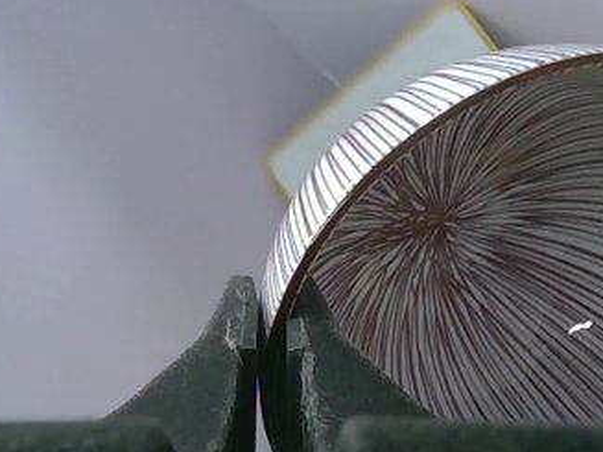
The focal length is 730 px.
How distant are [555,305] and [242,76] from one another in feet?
2.38

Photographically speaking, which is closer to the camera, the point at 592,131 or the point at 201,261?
the point at 592,131

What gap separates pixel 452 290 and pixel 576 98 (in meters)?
0.06

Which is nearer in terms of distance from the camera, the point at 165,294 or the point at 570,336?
the point at 570,336

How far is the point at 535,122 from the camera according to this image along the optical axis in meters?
0.16

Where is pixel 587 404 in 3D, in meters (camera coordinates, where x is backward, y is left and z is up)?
(-0.182, -0.071, -0.044)

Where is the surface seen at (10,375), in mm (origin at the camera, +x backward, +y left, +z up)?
(-718, 293, -150)

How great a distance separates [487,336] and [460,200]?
3.7 cm

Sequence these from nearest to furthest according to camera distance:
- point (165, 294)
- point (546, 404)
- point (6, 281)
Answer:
point (546, 404), point (6, 281), point (165, 294)

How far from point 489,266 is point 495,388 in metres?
0.03

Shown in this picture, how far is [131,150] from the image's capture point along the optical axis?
0.80 meters

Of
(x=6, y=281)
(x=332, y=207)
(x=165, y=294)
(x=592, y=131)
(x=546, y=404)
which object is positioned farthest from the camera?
(x=165, y=294)

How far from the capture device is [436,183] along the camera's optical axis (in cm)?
17.6

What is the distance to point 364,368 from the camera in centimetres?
9.7

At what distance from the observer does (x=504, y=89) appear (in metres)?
0.12

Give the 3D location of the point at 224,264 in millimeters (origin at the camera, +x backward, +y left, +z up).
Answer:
(-838, 90, -45)

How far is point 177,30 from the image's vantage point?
837 millimetres

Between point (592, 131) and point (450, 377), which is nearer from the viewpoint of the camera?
point (592, 131)

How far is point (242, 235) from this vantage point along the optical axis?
2.793 ft

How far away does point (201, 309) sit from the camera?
0.82m

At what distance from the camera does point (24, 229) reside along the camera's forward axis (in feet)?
2.42

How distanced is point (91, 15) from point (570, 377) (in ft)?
2.39

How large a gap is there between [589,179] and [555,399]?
0.06 m
